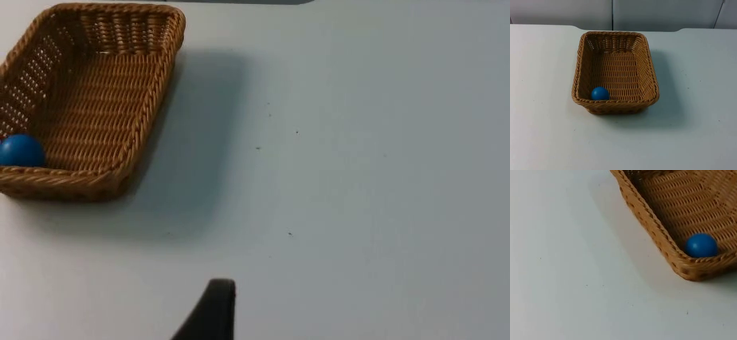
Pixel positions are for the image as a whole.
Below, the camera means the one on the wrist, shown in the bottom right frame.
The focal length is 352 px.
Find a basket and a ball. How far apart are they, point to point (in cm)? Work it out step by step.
Basket: at (649, 223), depth ~ 50.3 cm
Ball: at (701, 245), depth ~ 49.4 cm
Gap in the image plane ~ 7.7 cm
Depth gap = 50.3 - 49.4 = 0.9 cm
Distance = sqrt(gap in the image plane**2 + depth gap**2) = sqrt(7.7**2 + 0.9**2) = 7.8 cm
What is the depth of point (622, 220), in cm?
59.0
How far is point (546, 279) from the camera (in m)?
0.504
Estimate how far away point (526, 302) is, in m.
0.476
